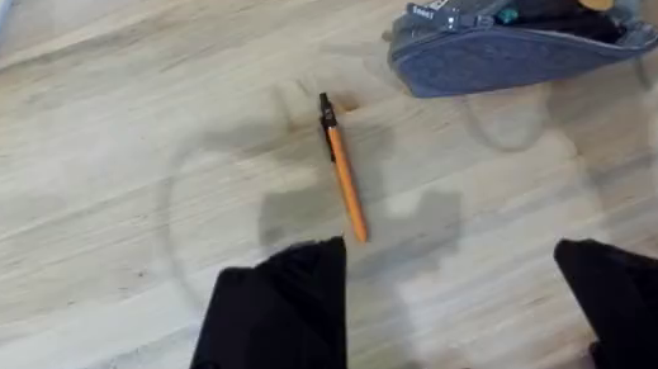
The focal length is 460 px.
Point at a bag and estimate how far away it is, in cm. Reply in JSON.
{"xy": [522, 45], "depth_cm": 36.8}
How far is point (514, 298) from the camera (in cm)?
47.9
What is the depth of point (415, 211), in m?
0.458
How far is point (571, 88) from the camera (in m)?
0.466
